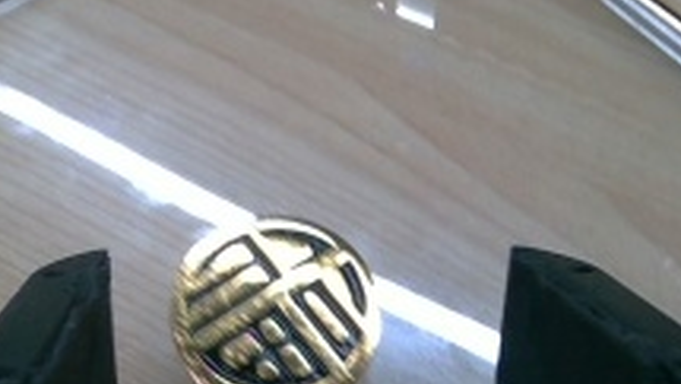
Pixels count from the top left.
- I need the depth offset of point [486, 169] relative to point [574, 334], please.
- It's 7.6 centimetres farther away.
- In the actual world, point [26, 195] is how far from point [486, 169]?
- 10.2 centimetres or so.
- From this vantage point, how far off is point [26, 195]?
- Somewhere near 14.5 centimetres.
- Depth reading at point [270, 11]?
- Its depth is about 18.0 centimetres.
